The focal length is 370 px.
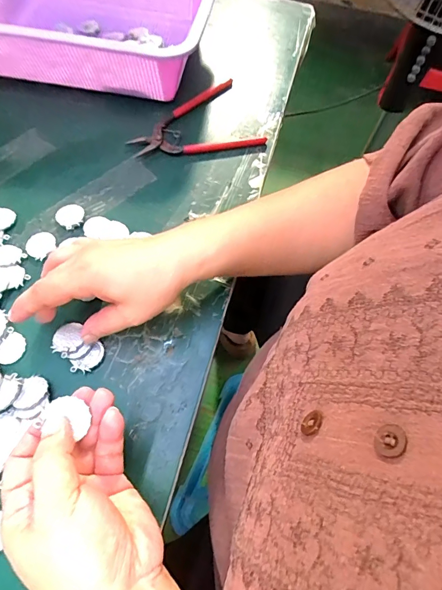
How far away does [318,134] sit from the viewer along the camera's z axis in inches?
56.92

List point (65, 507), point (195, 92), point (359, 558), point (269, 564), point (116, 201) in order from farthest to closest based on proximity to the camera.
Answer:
point (195, 92) → point (116, 201) → point (65, 507) → point (269, 564) → point (359, 558)

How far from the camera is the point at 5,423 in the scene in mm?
287

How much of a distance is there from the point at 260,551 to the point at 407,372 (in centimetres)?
10.3

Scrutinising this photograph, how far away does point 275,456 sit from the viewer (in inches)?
7.45

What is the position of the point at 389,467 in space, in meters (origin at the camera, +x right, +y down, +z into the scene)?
(0.066, 0.067, 0.145)

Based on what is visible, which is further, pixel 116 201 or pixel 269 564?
pixel 116 201

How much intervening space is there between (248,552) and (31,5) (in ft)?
2.147

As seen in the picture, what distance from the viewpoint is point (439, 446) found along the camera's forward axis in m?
0.139

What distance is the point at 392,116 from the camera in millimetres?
742

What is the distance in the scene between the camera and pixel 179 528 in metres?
0.838

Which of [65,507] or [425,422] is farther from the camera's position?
[65,507]

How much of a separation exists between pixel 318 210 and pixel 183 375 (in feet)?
0.572

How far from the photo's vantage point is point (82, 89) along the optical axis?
443 millimetres

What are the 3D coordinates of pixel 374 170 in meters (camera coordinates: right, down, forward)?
(0.114, -0.093, 0.278)

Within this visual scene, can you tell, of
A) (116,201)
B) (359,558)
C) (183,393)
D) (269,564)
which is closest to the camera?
(359,558)

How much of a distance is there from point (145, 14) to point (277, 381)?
54.0 cm

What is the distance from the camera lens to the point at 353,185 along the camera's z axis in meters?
0.301

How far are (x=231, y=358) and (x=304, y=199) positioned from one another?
81.9 cm

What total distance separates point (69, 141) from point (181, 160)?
130 mm

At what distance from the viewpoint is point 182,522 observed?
810mm

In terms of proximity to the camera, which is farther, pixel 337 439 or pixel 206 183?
pixel 206 183

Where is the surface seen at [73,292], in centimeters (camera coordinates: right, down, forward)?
(-10.5, -0.2, 26.5)
